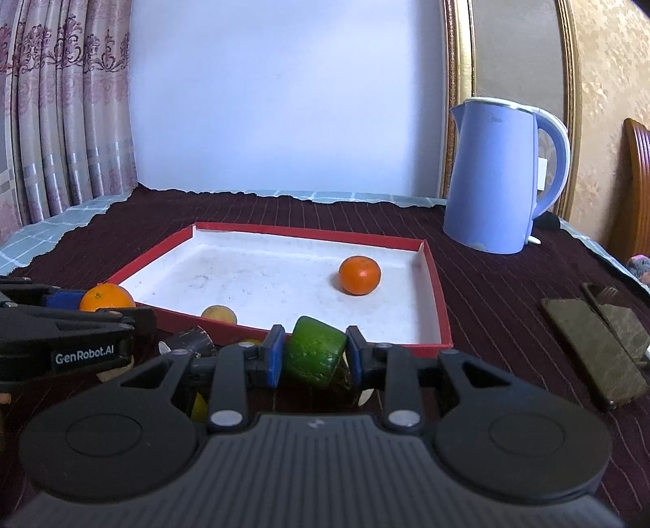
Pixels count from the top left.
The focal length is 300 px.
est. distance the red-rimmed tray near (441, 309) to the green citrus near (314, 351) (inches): 6
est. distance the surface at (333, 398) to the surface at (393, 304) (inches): 5
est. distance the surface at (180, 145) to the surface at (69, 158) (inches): 18
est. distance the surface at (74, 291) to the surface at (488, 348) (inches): 13
